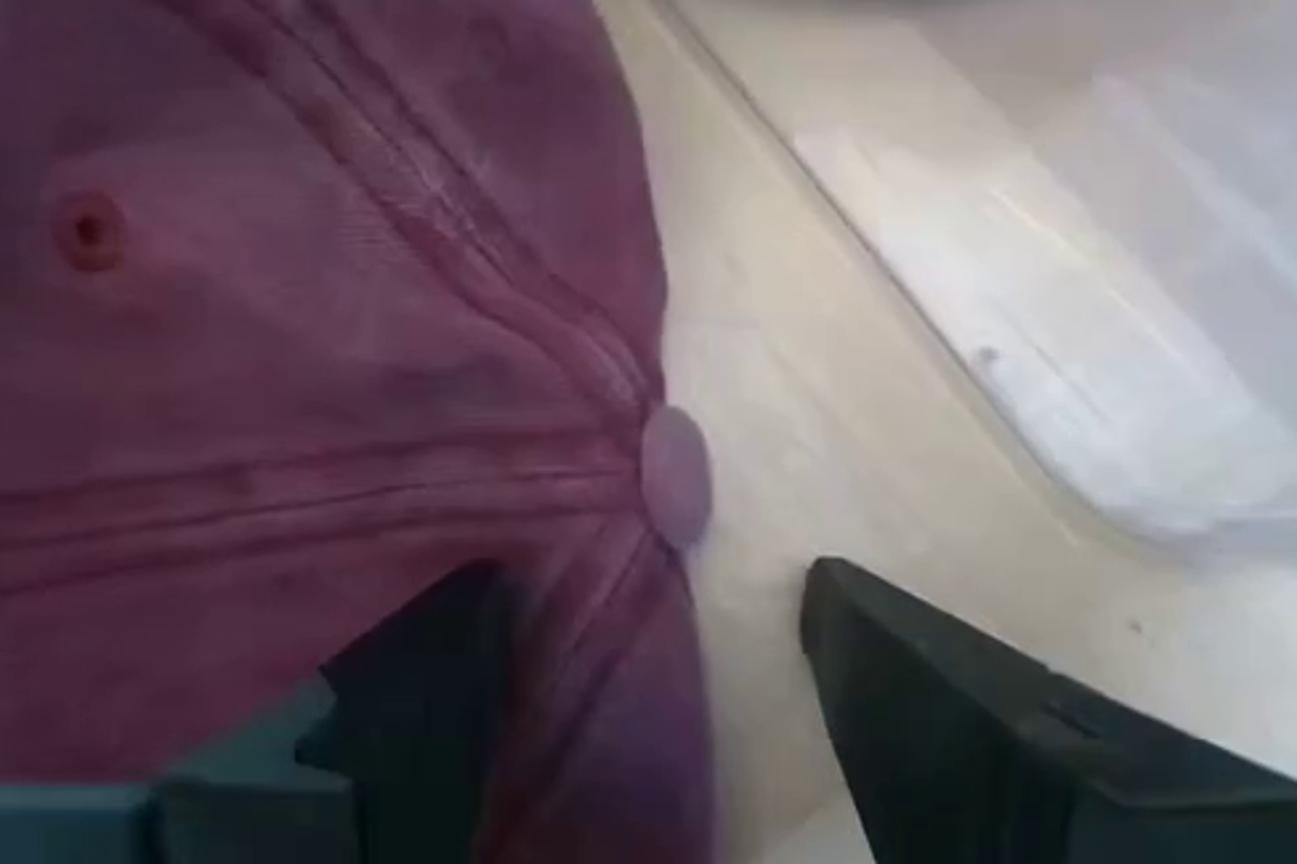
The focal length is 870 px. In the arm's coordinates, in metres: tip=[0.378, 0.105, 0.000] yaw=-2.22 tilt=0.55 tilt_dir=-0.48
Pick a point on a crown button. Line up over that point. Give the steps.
Crown button: at (676, 474)
Spot straight below the gripper: (677, 601)
Gap right in the image ≈ 0.000 m
Gap up in the image ≈ 0.016 m
Image right, in the arm's axes = (cos(yaw), sin(yaw)) = (cos(-2.22), sin(-2.22)) = (-0.605, -0.797)
Image up, in the arm's axes = (-sin(yaw), cos(yaw)) = (0.797, -0.605)
Move = gap right · image right + gap up · image up = 0.000 · (-0.605, -0.797) + 0.016 · (0.797, -0.605) = (0.013, -0.010) m
Goal = tip + move = (0.378, 0.105) + (0.013, -0.010) = (0.391, 0.095) m
Distance to move = √(0.013² + (-0.010)²) = 0.016 m
Lined up already (within 0.02 m)? 0.016 < 0.02, so yes
